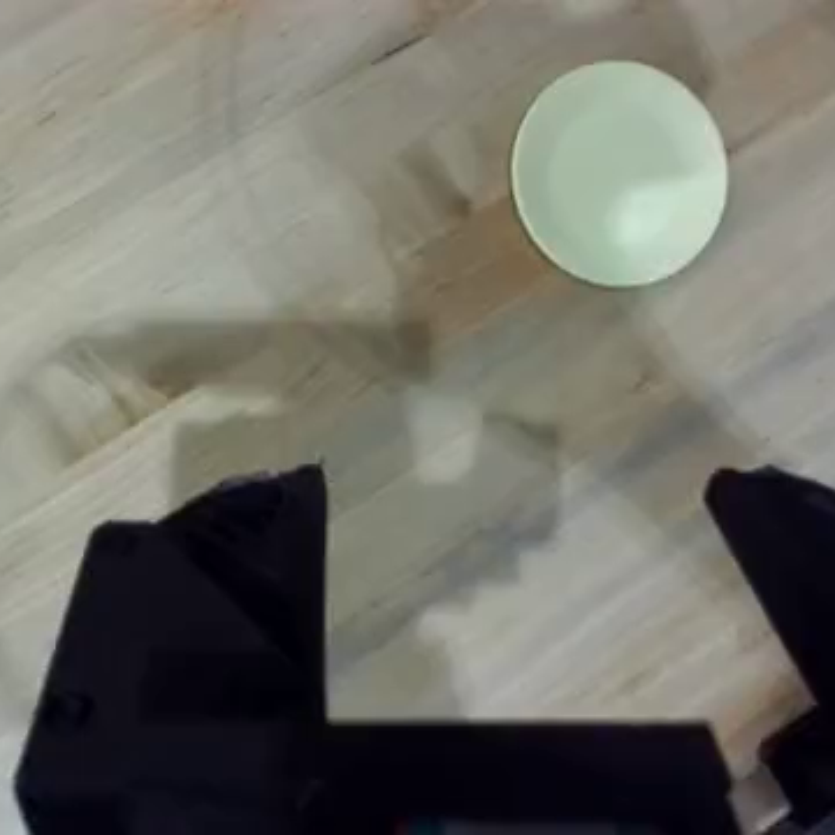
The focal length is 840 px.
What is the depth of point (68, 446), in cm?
40.6
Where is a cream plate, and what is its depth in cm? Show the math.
Location: (620, 172)
Endpoints: (618, 61), (618, 286)
Size in the image = 286 - 61 = 225 px
Actual size ≈ 11.7 cm
Distance = focal length × actual size / size in the image = 840 × 11.7 / 225 = 43.7 cm
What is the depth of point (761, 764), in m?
0.445
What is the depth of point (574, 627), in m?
0.437
